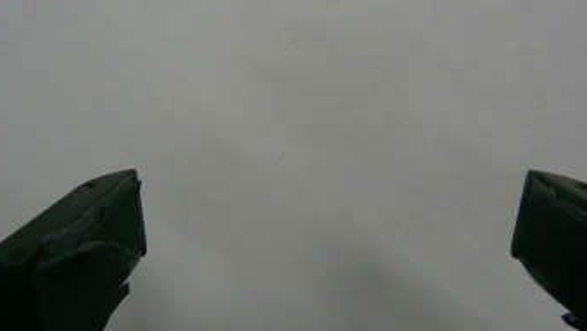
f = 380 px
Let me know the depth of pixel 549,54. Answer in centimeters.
17.7 centimeters
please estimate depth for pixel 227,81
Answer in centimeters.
17.5 centimeters
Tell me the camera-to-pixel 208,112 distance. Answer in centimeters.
16.9 centimeters
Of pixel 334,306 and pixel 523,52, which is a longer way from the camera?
pixel 523,52
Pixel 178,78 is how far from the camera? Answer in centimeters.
17.7 centimeters
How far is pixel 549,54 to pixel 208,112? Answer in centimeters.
16.3 centimeters
